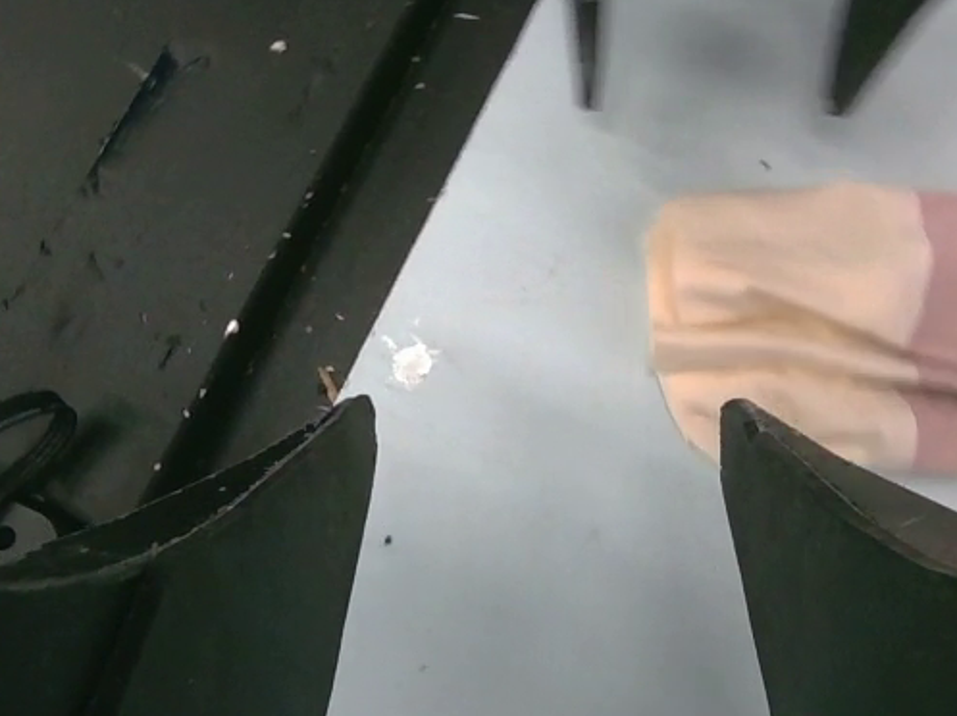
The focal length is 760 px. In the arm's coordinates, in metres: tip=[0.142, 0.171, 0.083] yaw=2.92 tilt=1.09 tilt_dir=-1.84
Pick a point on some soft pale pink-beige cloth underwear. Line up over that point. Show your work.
Soft pale pink-beige cloth underwear: pixel (929, 332)
Where the gripper would land: (523, 439)
Offset right in the picture ≈ 0.117 m
Offset up in the picture ≈ 0.030 m
Picture right, in the arm's axes = (cos(yaw), sin(yaw)) = (cos(2.92), sin(2.92)) = (-0.976, 0.220)
Picture up, in the arm's axes = (-sin(yaw), cos(yaw)) = (-0.220, -0.976)
Move = offset right * picture right + offset up * picture up = 0.117 * (-0.976, 0.220) + 0.030 * (-0.220, -0.976) = (-0.121, -0.004) m
New position = tip + move = (0.142, 0.171) + (-0.121, -0.004) = (0.021, 0.167) m
Distance to move = sqrt((-0.121)^2 + (-0.004)^2) = 0.121 m
Already lined up (within 0.02 m)? 0.121 >= 0.02, so no
